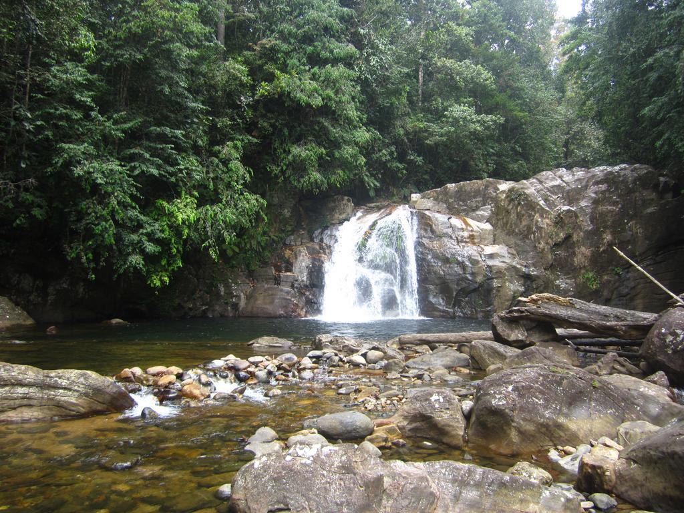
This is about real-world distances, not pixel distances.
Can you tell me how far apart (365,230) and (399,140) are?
7.41 metres

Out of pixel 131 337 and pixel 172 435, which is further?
pixel 131 337

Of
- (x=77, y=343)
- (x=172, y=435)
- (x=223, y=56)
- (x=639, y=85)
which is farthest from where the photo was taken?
(x=223, y=56)

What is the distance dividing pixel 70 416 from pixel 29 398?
0.45 m

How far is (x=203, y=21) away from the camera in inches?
584

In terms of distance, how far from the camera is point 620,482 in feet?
9.96

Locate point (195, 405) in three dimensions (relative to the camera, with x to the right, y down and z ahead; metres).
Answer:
(-1.71, 1.74, 5.21)

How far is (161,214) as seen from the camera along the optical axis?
1151 centimetres

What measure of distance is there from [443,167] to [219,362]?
62.1 ft

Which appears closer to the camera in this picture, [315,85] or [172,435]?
[172,435]

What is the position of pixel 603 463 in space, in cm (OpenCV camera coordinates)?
(185, 146, 317)

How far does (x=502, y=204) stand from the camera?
685 inches

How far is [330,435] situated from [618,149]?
19137 mm

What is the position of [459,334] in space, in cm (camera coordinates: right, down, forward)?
(237, 156, 900)

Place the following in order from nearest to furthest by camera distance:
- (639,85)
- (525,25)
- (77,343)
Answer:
(77,343)
(639,85)
(525,25)

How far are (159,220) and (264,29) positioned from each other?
9.96 m

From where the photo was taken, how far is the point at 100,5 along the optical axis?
38.6ft

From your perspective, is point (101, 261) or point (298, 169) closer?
point (101, 261)

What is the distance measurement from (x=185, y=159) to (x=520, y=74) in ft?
72.0

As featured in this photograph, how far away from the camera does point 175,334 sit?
11000 mm

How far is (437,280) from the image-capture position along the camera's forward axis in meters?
15.9

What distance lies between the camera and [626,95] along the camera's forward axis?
1427 cm

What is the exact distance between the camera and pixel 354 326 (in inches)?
508
